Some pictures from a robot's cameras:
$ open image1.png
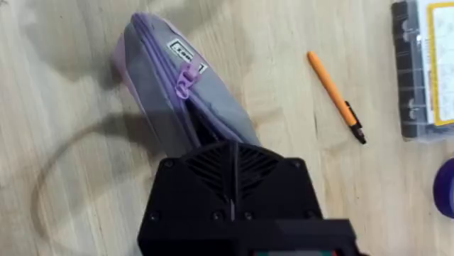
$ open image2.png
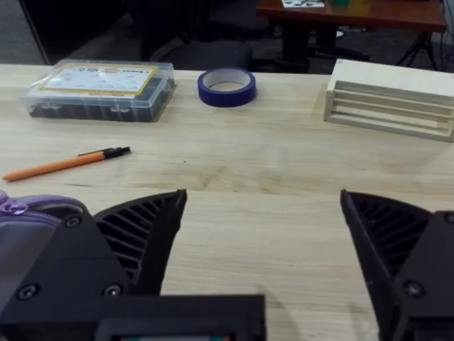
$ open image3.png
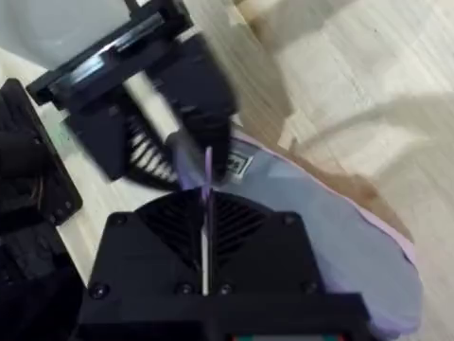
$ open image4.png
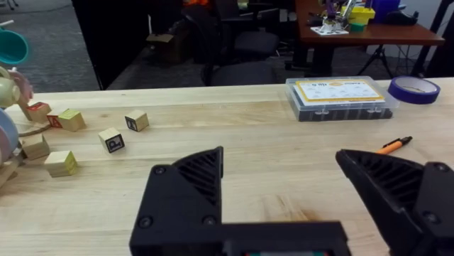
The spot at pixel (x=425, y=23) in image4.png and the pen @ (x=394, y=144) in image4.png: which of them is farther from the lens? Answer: the spot at pixel (x=425, y=23) in image4.png
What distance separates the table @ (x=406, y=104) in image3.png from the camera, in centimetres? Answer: 26.5 centimeters
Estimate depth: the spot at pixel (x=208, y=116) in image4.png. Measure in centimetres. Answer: 54.7 centimeters
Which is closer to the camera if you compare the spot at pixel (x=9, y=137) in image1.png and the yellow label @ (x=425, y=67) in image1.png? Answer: the spot at pixel (x=9, y=137) in image1.png
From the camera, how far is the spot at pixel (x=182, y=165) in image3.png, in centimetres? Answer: 23.8 centimeters
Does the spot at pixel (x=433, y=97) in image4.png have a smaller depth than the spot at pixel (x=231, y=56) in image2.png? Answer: yes
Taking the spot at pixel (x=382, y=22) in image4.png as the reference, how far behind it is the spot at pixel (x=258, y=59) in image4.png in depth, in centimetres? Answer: 58.9 centimeters
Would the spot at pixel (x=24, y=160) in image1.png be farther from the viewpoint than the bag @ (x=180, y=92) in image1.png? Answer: yes
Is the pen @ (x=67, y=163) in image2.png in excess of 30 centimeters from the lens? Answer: yes
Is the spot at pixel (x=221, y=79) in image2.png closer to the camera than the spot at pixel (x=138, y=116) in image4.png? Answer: no
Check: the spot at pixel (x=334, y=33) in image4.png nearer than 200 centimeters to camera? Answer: yes
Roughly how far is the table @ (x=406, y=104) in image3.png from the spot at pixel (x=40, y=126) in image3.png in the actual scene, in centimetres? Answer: 41.4 centimeters
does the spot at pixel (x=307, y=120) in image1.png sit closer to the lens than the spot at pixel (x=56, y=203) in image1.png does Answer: no
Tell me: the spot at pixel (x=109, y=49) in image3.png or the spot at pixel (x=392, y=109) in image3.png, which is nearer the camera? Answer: the spot at pixel (x=109, y=49) in image3.png
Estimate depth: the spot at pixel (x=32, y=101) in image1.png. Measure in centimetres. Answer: 25.5 centimeters
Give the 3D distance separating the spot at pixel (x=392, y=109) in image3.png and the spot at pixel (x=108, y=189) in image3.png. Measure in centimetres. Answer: 30.9 centimeters
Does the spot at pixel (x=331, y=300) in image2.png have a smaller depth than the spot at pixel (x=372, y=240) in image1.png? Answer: yes
